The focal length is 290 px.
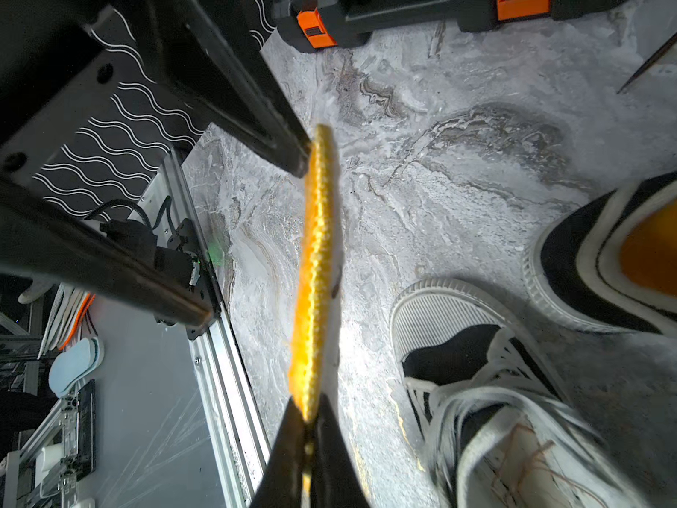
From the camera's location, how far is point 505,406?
0.158 m

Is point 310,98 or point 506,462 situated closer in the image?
point 506,462

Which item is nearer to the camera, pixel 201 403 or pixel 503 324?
pixel 503 324

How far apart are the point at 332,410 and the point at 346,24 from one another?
382mm

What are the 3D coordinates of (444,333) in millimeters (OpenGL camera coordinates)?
(76, -55, -222)

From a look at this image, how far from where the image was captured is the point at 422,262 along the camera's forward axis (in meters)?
0.277

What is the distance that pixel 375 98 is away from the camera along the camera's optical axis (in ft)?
1.114

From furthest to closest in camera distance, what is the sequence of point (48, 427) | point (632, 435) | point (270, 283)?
1. point (48, 427)
2. point (270, 283)
3. point (632, 435)

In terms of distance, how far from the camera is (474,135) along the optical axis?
0.909ft

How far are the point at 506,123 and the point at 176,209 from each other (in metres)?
0.532

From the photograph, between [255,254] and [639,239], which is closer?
[639,239]

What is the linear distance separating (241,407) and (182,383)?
13.2cm

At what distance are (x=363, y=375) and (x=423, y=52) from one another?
0.323 m

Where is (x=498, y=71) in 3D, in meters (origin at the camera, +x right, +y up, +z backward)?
(0.146, 0.157, -0.278)

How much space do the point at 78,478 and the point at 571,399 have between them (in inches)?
31.01

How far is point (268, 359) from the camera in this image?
0.350 metres

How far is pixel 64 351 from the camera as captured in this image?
68.0 cm

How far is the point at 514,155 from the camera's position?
258 mm

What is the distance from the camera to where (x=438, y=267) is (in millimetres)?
270

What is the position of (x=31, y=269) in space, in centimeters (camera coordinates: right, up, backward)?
(-9.6, -0.5, -8.1)

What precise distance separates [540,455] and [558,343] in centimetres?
7.0

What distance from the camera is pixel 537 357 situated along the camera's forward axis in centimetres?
19.9

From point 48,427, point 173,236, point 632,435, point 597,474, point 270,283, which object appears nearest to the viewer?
point 597,474
